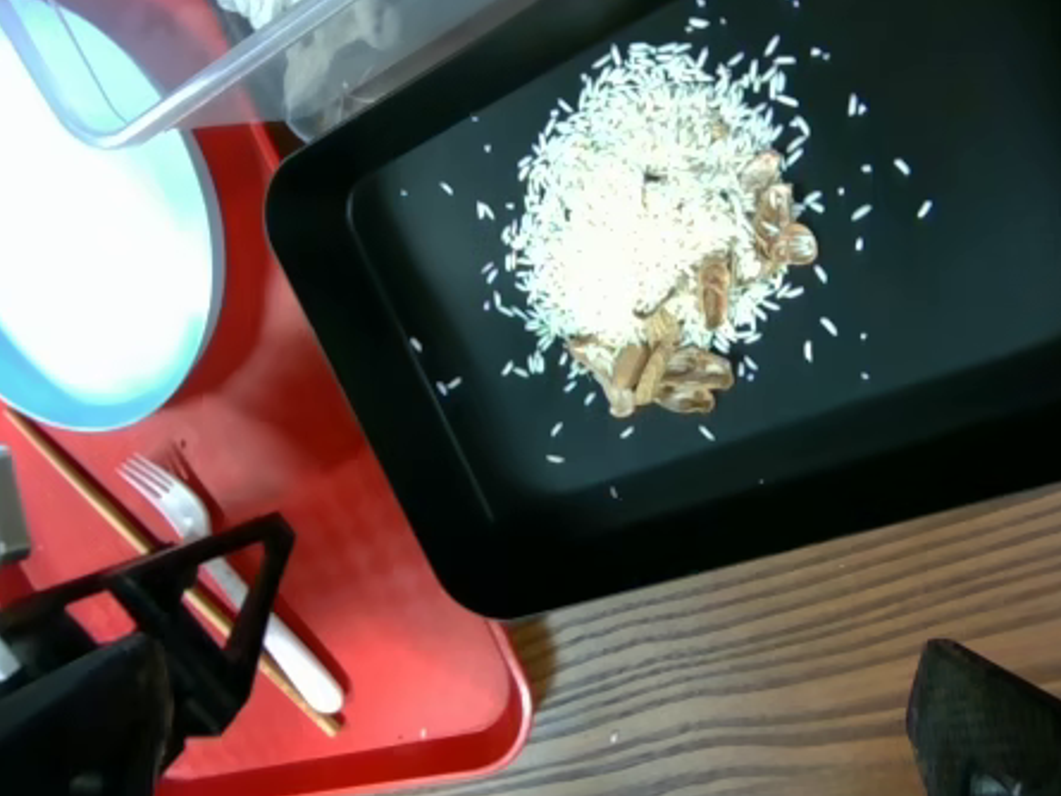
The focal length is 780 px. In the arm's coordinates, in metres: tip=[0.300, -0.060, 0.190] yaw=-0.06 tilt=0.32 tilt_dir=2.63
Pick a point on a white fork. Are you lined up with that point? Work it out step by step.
White fork: at (156, 484)
Going straight down, the gripper lands at: (697, 339)
Offset right in the image ~ -0.254 m
Offset up in the image ~ -0.092 m
Image right, in the arm's axes = (cos(yaw), sin(yaw)) = (cos(-0.06), sin(-0.06)) = (0.998, -0.060)
Image up, in the arm's axes = (-sin(yaw), cos(yaw)) = (0.060, 0.998)
Move = offset right * image right + offset up * image up = -0.254 * (0.998, -0.060) + (-0.092) * (0.060, 0.998) = (-0.259, -0.077) m
Goal = tip + move = (0.300, -0.060) + (-0.259, -0.077) = (0.041, -0.137) m
Distance to move = sqrt((-0.259)**2 + (-0.077)**2) = 0.270 m
Lined up (within 0.02 m)? 0.270 >= 0.02, so no
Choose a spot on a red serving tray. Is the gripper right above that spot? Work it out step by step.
Red serving tray: at (256, 425)
Going straight down, the gripper lands at: (697, 339)
Offset right in the image ~ -0.196 m
Offset up in the image ~ -0.057 m
Image right, in the arm's axes = (cos(yaw), sin(yaw)) = (cos(-0.06), sin(-0.06)) = (0.998, -0.060)
Image up, in the arm's axes = (-sin(yaw), cos(yaw)) = (0.060, 0.998)
Move = offset right * image right + offset up * image up = -0.196 * (0.998, -0.060) + (-0.057) * (0.060, 0.998) = (-0.199, -0.045) m
Goal = tip + move = (0.300, -0.060) + (-0.199, -0.045) = (0.101, -0.105) m
Distance to move = sqrt((-0.199)**2 + (-0.045)**2) = 0.204 m
Lined up (within 0.02 m)? 0.204 >= 0.02, so no
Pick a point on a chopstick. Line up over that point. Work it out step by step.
Chopstick: at (94, 492)
Going straight down, the gripper lands at: (697, 339)
Offset right in the image ~ -0.298 m
Offset up in the image ~ -0.104 m
Image right, in the arm's axes = (cos(yaw), sin(yaw)) = (cos(-0.06), sin(-0.06)) = (0.998, -0.060)
Image up, in the arm's axes = (-sin(yaw), cos(yaw)) = (0.060, 0.998)
Move = offset right * image right + offset up * image up = -0.298 * (0.998, -0.060) + (-0.104) * (0.060, 0.998) = (-0.304, -0.086) m
Goal = tip + move = (0.300, -0.060) + (-0.304, -0.086) = (-0.004, -0.146) m
Distance to move = sqrt((-0.304)**2 + (-0.086)**2) = 0.316 m
Lined up already (within 0.02 m)? 0.316 >= 0.02, so no
